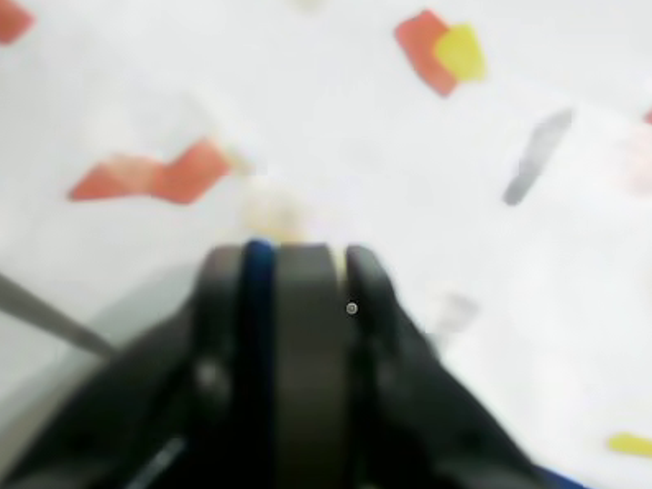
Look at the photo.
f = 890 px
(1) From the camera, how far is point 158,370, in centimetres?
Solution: 9.4 centimetres, roughly.
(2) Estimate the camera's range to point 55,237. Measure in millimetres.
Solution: Its depth is about 121 millimetres.
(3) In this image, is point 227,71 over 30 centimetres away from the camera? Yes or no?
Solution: no
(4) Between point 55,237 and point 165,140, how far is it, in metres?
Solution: Around 0.020 metres.
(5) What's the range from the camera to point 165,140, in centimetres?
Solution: Maybe 12.5 centimetres.
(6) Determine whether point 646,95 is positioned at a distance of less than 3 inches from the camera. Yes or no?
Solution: no
